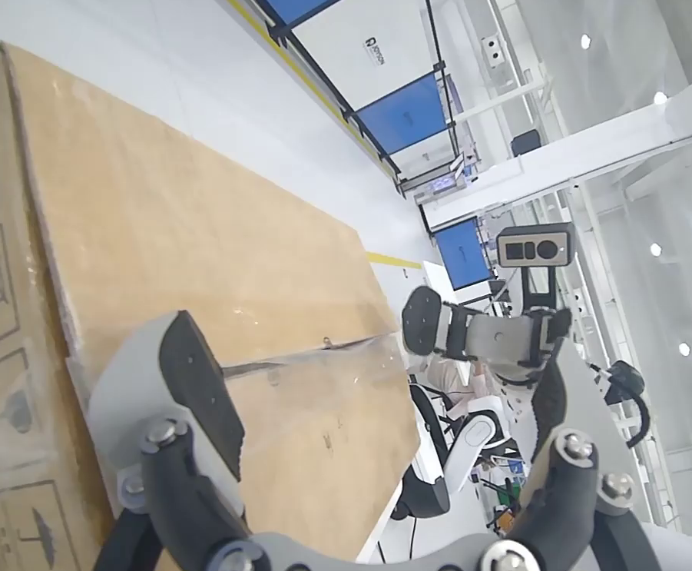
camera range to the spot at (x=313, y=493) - 7.3 inches.
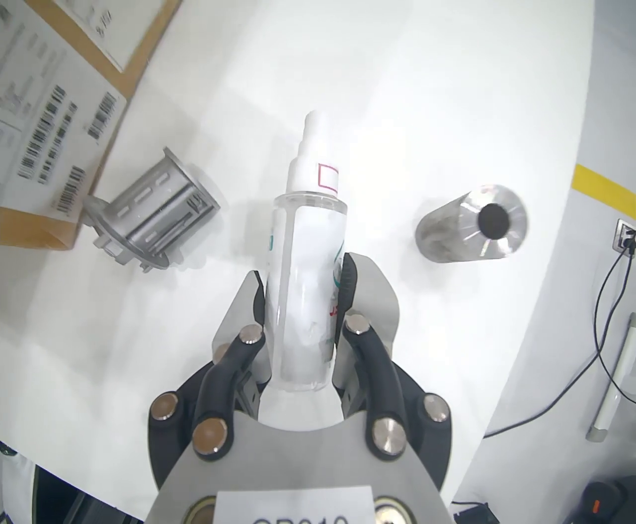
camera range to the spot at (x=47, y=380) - 7.1 inches.
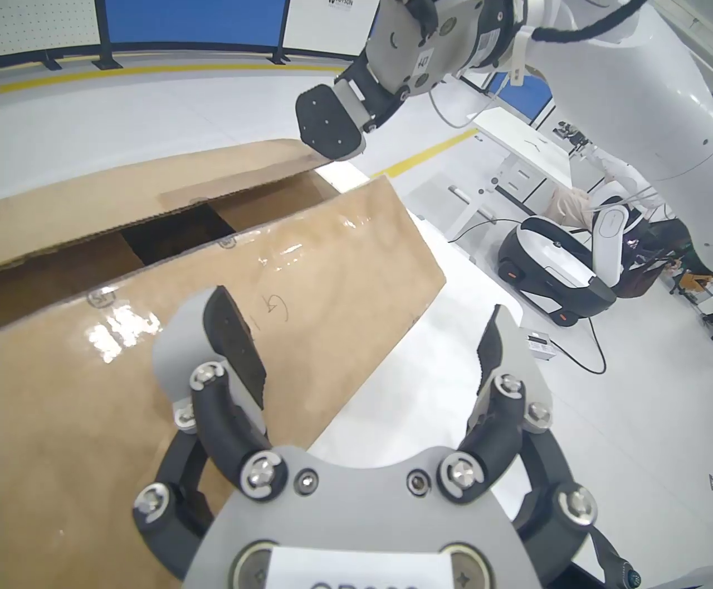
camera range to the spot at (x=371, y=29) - 118.3 inches.
